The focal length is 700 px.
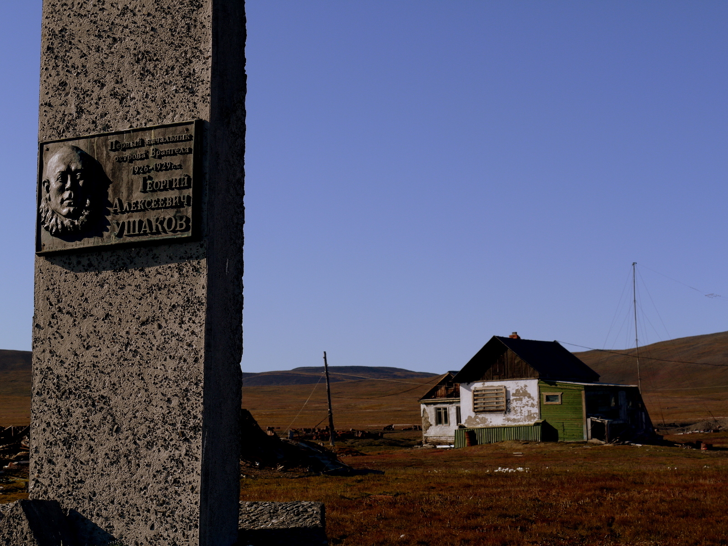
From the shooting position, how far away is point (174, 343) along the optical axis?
3.26 meters

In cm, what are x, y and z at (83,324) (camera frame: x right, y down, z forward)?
(-139, 25, 344)

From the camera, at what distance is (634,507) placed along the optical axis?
954 centimetres

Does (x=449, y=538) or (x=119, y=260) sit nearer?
(x=119, y=260)

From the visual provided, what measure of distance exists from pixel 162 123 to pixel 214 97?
0.96ft

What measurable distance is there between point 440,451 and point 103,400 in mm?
33580

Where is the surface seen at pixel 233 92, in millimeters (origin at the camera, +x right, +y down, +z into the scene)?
(-683, -944, 3631)

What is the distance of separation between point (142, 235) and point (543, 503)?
7.95 metres

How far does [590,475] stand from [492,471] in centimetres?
348

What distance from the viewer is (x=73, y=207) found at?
11.7 ft

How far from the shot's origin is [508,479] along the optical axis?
1396cm

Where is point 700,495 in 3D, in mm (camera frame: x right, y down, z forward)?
(5281, 3491, 10906)

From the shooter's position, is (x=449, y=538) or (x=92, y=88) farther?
(x=449, y=538)

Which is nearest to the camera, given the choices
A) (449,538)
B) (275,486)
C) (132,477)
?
(132,477)

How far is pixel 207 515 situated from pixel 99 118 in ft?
6.75

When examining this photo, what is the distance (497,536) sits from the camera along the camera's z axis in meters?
7.27

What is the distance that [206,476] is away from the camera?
3199 mm

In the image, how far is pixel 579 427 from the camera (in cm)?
3547

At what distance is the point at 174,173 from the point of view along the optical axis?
3408 millimetres

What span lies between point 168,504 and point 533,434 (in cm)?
3536

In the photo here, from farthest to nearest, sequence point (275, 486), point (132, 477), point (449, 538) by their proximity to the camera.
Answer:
point (275, 486) → point (449, 538) → point (132, 477)

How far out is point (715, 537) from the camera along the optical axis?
7.84 m

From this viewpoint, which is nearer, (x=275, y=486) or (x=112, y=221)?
(x=112, y=221)
